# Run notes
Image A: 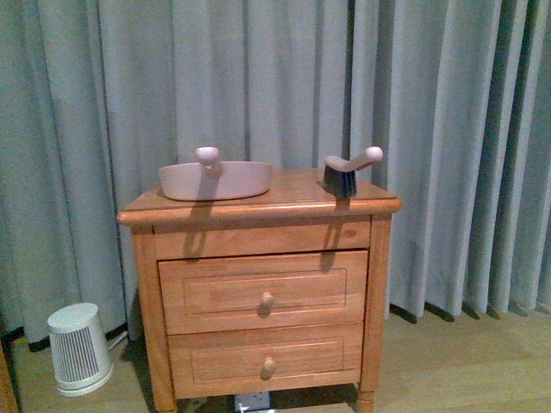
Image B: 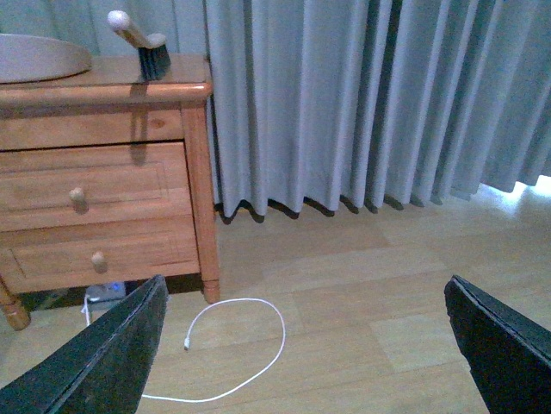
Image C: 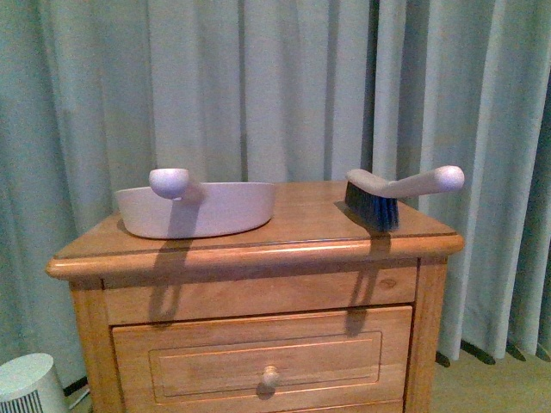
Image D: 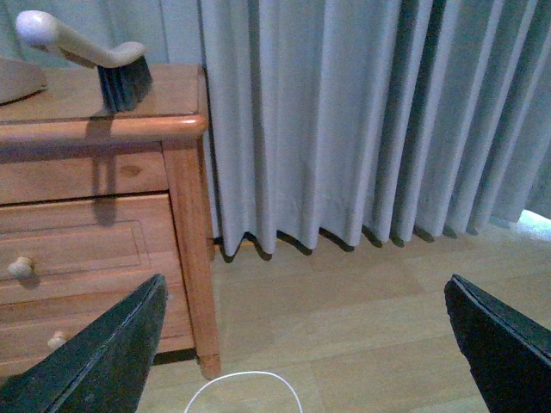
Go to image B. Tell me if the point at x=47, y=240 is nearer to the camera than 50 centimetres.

No.

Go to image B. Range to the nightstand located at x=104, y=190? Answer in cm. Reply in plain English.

The picture puts the nightstand located at x=104, y=190 at a depth of 60.9 centimetres.

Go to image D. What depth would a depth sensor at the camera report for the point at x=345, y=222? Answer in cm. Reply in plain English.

The point at x=345, y=222 has a depth from the camera of 97.9 centimetres.

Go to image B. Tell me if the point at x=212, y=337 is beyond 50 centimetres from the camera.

Yes.

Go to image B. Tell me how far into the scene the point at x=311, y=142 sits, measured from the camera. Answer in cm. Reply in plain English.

The point at x=311, y=142 has a depth from the camera of 97.6 centimetres.

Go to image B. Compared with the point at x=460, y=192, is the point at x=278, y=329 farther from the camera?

No.

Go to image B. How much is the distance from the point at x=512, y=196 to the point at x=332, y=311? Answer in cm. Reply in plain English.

The estimated distance from the point at x=332, y=311 to the point at x=512, y=196 is 93.1 centimetres.

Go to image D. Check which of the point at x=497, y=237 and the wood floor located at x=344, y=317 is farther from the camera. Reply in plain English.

Of the point at x=497, y=237 and the wood floor located at x=344, y=317, the one farther from the camera is the point at x=497, y=237.

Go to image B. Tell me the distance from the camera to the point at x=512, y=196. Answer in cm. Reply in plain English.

Along the camera's viewing axis, the point at x=512, y=196 is 128.7 centimetres out.

